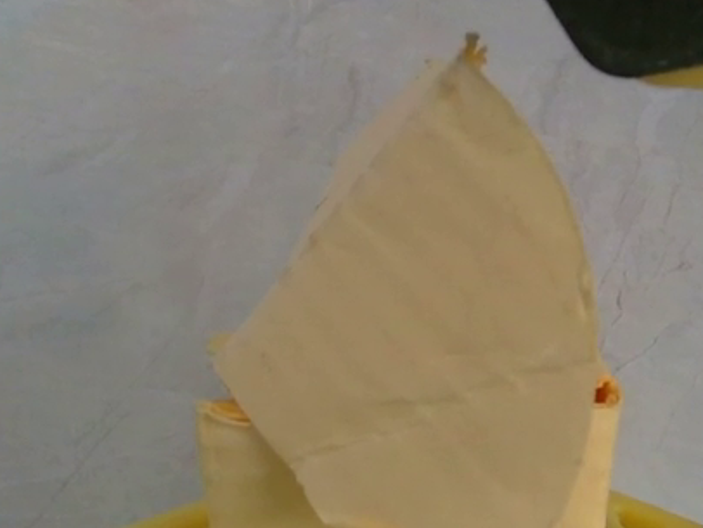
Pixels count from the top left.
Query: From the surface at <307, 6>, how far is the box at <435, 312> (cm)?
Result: The distance separating the surface at <307, 6> and the box at <435, 312> is roughly 46.3 cm.
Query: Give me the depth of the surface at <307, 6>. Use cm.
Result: From the viewpoint of this photo, the surface at <307, 6> is 48.5 cm away.
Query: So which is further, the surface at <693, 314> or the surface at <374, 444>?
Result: Between the surface at <693, 314> and the surface at <374, 444>, the more distant from the lens is the surface at <693, 314>.
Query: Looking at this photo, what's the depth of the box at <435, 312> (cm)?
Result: Looking through the camera, the box at <435, 312> is about 6.2 cm away.
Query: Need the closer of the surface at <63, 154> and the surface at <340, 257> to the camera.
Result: The nearer to the camera, of the surface at <63, 154> and the surface at <340, 257>, is the surface at <340, 257>.
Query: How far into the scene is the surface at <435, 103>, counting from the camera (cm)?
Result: The surface at <435, 103> sits 6.2 cm from the camera.
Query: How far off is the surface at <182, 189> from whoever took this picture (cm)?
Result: The distance between the lens and the surface at <182, 189> is 36.0 cm.
